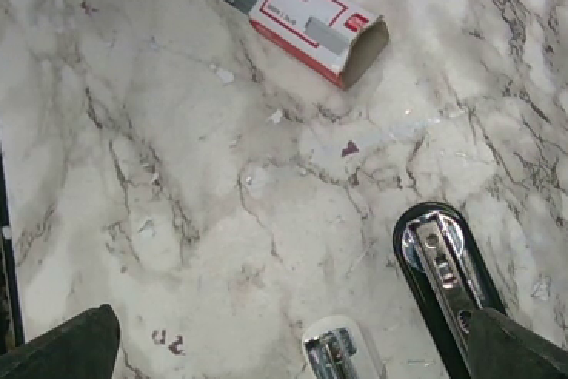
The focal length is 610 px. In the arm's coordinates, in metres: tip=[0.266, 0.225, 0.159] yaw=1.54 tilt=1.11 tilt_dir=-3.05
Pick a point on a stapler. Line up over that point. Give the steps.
Stapler: at (444, 276)
Going straight down, the gripper lands at: (378, 354)
Gap right in the image ≈ 0.033 m
Gap up in the image ≈ 0.030 m
Image right, in the arm's axes = (cos(yaw), sin(yaw)) = (cos(1.54), sin(1.54)) = (0.031, 1.000)
Image up, in the arm's axes = (-sin(yaw), cos(yaw)) = (-1.000, 0.031)
Move = gap right * image right + gap up * image up = 0.033 * (0.031, 1.000) + 0.030 * (-1.000, 0.031) = (-0.029, 0.034) m
Target = tip + move = (0.266, 0.225) + (-0.029, 0.034) = (0.237, 0.259) m
Length of the move = sqrt((-0.029)^2 + 0.034^2) = 0.045 m
Lined up before moving (within 0.02 m)? 0.045 >= 0.02, so no
